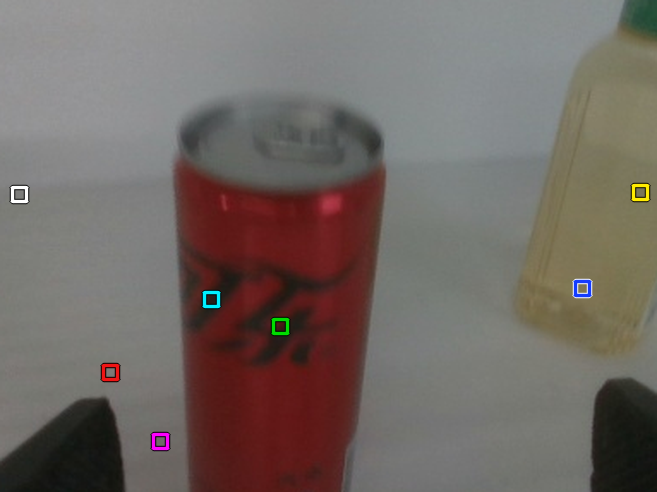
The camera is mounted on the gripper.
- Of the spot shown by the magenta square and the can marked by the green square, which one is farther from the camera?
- The spot shown by the magenta square is more distant.
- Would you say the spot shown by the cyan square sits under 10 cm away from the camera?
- no
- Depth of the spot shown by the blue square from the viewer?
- I'd estimate 36.1 cm.
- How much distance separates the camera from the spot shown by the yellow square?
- It's about 32.6 cm away.
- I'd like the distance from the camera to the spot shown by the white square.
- Around 46.1 cm.
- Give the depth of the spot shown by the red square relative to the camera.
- About 33.3 cm.
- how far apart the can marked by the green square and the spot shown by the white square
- Somewhere around 31.2 cm.
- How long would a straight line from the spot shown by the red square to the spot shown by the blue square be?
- Roughly 21.6 cm in a straight line.
